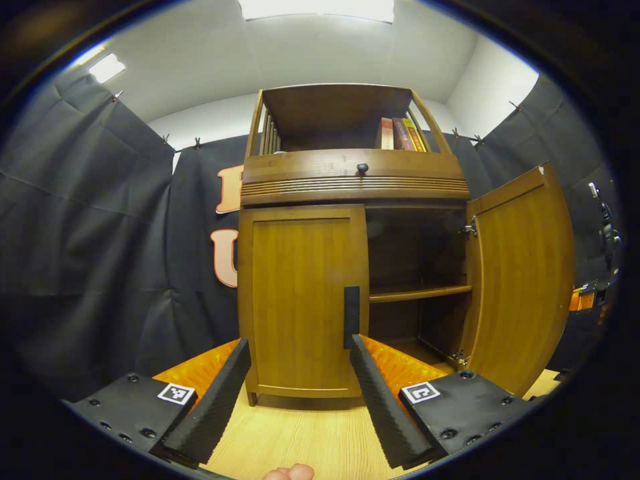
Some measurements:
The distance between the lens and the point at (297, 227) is 44.9 cm.
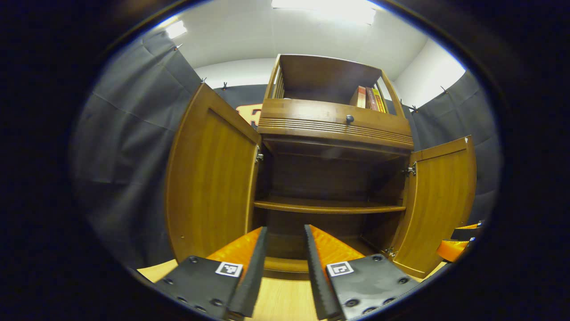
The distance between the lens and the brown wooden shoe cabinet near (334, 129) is 40.8 cm.
